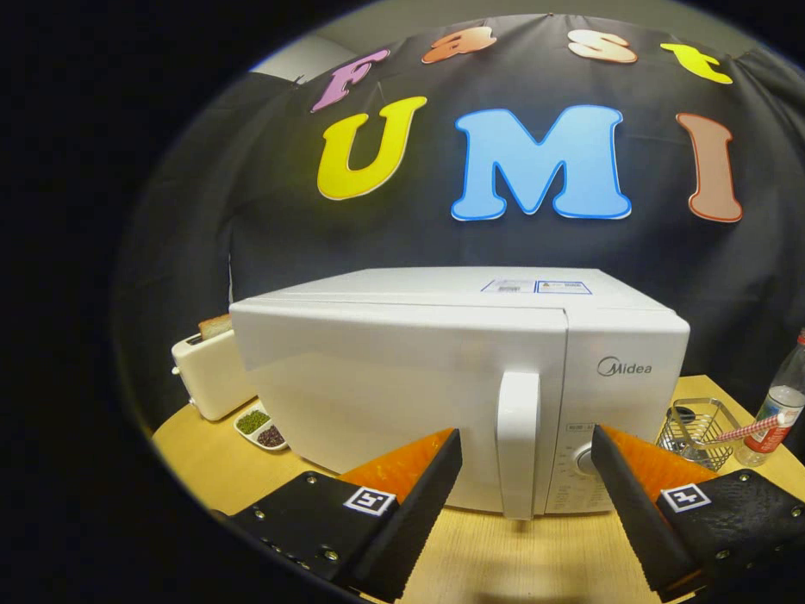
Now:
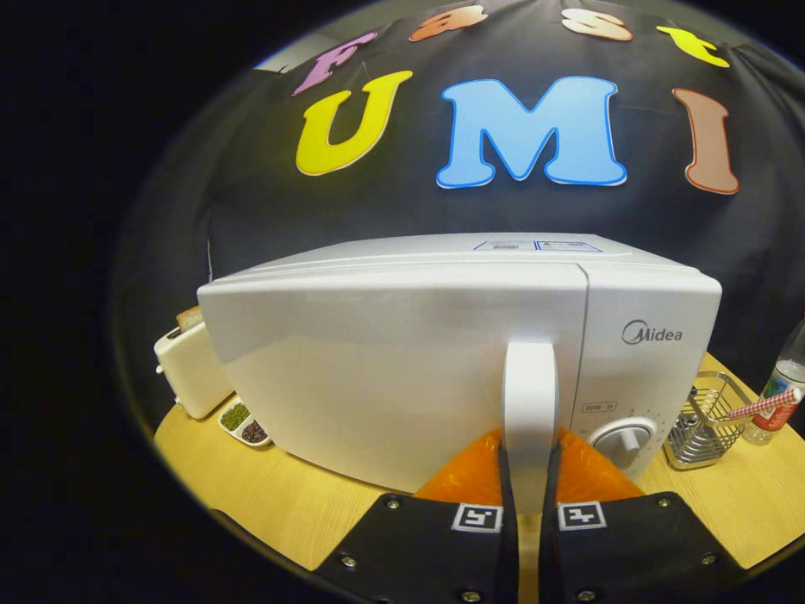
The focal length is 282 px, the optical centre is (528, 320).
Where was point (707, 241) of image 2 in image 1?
[708, 271]
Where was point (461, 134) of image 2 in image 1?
[474, 167]
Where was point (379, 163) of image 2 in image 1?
[397, 190]
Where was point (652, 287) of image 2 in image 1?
[625, 329]
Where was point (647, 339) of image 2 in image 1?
[620, 372]
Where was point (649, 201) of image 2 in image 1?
[653, 231]
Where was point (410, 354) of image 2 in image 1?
[425, 379]
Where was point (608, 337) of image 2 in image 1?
[585, 369]
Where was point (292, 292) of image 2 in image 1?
[326, 323]
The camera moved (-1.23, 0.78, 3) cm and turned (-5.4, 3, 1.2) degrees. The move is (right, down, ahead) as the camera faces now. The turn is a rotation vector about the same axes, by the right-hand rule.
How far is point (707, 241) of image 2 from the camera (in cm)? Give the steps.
Match in image 1: (708, 271)
Lens distortion: too large to triangulate
Estimated depth ≈ 45.0 cm
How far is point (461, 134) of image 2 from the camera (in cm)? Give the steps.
Match in image 1: (474, 167)
Lens distortion: too large to triangulate
Estimated depth ≈ 40.4 cm
